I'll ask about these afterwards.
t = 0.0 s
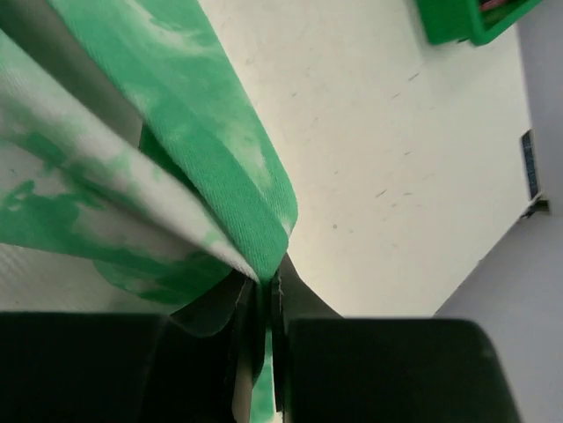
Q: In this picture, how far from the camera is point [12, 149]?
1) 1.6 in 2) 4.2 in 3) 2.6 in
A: 2
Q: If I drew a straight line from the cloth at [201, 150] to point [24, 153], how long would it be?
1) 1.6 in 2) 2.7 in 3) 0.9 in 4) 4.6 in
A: 2
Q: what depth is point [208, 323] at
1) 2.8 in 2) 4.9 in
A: 1
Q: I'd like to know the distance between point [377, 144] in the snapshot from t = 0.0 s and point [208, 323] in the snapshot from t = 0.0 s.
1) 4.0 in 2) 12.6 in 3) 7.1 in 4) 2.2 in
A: 2
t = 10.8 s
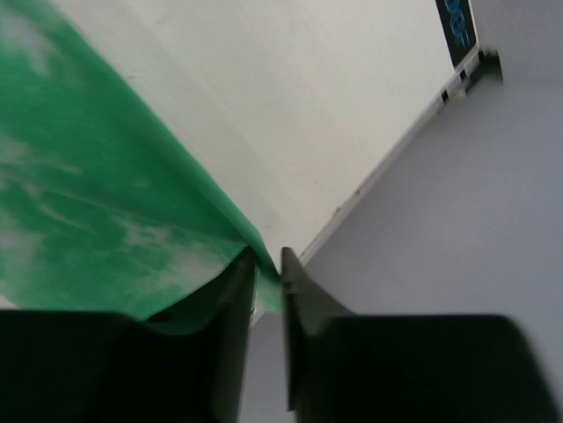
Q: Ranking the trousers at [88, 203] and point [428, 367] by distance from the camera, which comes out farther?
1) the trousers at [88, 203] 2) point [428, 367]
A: 1
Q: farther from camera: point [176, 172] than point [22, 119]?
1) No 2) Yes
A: 2
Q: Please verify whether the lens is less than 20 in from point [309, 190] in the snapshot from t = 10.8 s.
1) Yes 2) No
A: 1
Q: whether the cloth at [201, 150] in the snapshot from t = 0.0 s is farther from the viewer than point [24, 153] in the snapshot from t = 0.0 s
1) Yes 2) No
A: 2
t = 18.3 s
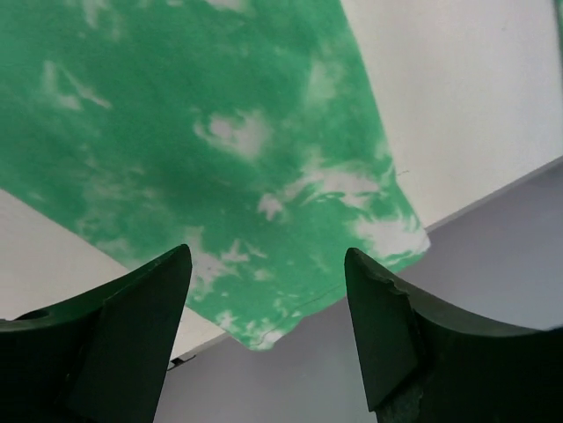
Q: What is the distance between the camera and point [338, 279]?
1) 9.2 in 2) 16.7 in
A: 1
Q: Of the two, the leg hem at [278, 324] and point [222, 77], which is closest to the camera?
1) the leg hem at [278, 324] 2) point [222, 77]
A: 2
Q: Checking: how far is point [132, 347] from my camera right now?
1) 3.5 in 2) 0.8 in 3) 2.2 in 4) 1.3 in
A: 1
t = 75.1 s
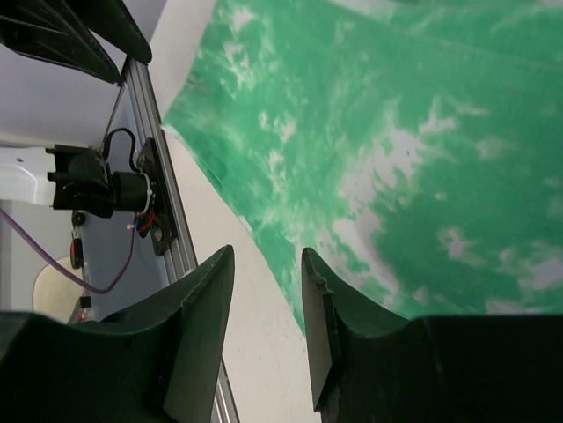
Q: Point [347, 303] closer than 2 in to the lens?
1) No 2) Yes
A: 1
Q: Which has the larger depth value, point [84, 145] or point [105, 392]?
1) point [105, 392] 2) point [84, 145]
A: 2
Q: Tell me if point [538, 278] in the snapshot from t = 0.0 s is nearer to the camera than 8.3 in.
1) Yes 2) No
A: 2
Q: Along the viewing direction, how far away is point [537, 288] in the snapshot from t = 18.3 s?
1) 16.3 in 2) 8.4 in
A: 2
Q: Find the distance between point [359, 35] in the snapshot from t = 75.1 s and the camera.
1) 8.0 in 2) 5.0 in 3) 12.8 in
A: 1
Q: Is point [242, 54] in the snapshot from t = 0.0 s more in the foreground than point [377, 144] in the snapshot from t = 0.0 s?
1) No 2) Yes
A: 2
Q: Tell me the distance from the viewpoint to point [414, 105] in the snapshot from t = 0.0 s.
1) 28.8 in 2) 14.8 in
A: 2
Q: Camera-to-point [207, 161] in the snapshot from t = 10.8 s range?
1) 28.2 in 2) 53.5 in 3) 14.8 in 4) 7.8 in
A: 4
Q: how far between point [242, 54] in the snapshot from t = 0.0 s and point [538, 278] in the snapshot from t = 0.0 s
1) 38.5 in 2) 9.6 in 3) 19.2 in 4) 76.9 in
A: 3
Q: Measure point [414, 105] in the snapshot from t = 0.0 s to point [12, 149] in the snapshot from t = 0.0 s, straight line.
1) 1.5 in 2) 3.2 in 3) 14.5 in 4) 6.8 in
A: 3
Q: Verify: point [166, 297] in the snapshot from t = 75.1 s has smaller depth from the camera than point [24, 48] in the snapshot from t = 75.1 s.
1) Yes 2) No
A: 1
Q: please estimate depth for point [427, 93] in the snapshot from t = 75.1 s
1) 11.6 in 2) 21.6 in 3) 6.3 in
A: 3
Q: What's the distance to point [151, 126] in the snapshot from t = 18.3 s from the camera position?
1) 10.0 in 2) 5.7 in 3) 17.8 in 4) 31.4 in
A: 2
